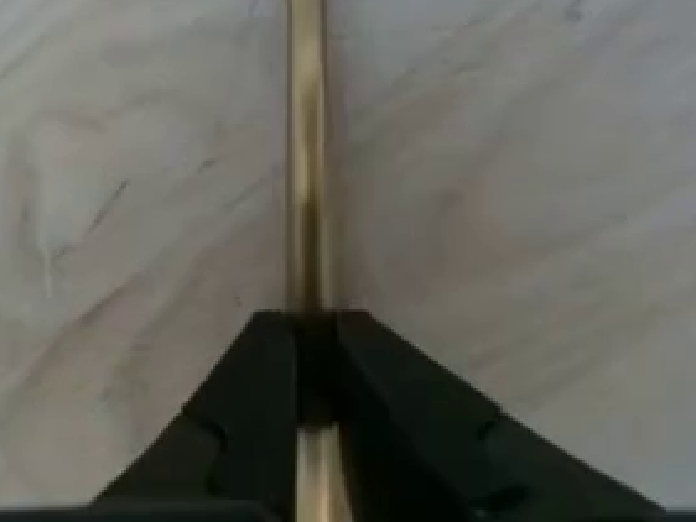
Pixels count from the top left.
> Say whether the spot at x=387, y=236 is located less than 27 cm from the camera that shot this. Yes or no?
Yes.
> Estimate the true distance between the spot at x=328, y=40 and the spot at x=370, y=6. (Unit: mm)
About 7 mm.
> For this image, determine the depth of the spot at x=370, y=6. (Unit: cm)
10.6 cm or so.
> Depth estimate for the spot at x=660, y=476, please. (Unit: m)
0.120 m.
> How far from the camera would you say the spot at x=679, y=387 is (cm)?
Somewhere near 11.8 cm.
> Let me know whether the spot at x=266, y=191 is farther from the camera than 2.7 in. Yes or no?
Yes.
